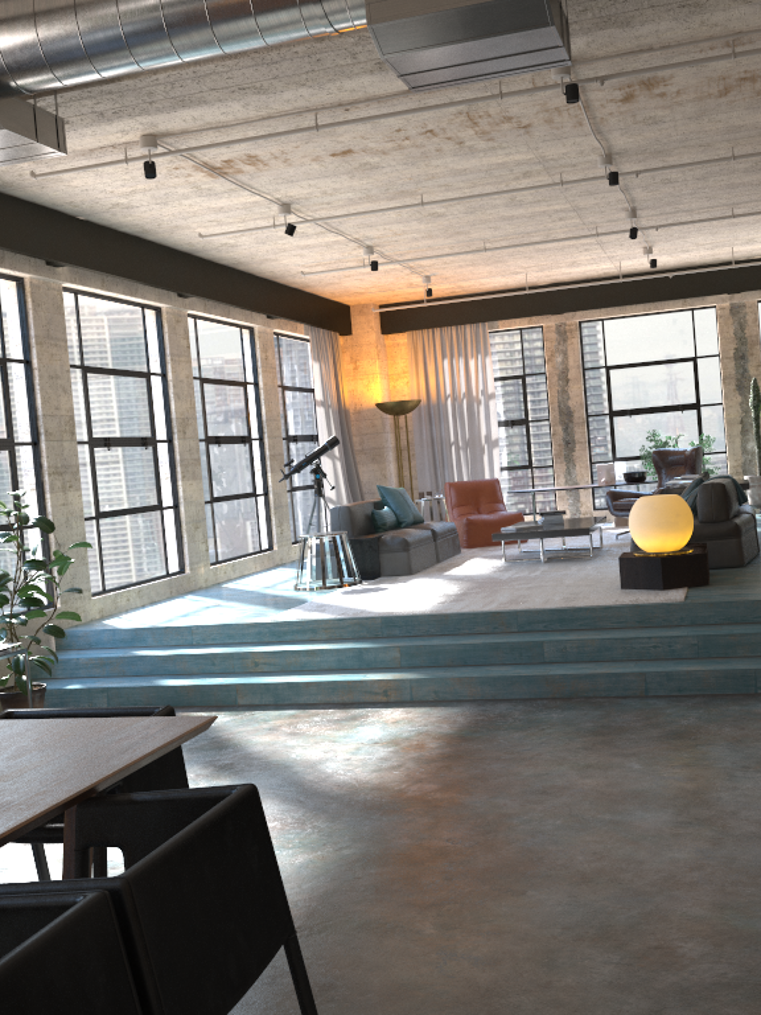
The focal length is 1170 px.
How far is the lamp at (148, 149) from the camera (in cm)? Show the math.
Endpoints: (146, 134), (153, 179)
Physical size ≈ 28.3 cm
Size in the image = √((153 − 146)² + (179 − 134)²) = 46 px
Distance from the camera = focal length × physical size ÷ size in the image = 1170 × 28.3 ÷ 46 = 719.8 cm
